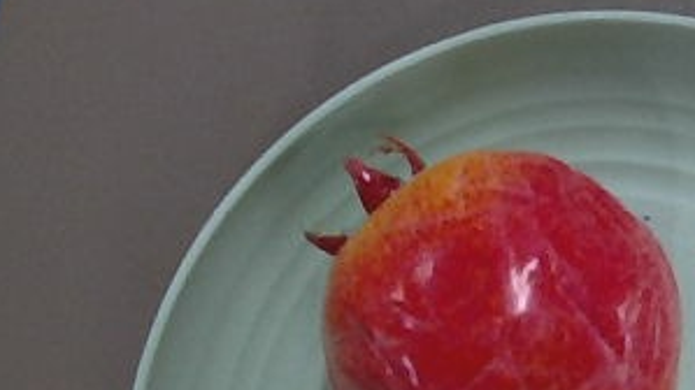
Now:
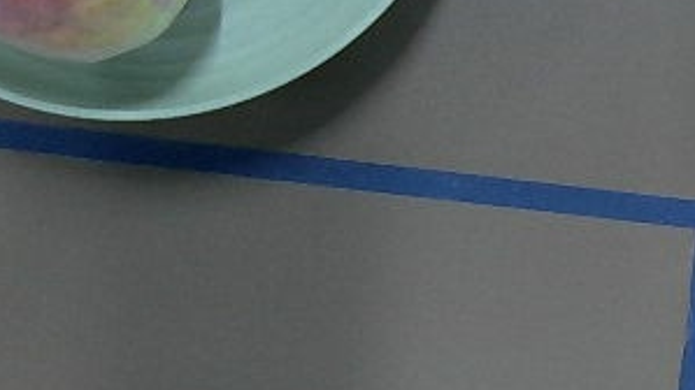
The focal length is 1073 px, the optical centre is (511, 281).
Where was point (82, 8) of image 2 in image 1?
out of view
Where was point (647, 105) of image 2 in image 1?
out of view
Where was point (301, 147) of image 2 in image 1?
out of view
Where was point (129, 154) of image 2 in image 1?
out of view
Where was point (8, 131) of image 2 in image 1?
out of view
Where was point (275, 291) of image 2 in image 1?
out of view
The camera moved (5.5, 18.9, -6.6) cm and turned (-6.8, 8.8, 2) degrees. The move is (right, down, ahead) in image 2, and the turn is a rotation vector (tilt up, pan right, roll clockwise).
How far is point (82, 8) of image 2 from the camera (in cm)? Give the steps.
Same point in image 1: out of view, so can't triangulate
Depth: about 30.5 cm
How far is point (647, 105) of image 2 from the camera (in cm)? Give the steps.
Same point in image 1: out of view, so can't triangulate
Depth: about 38.6 cm
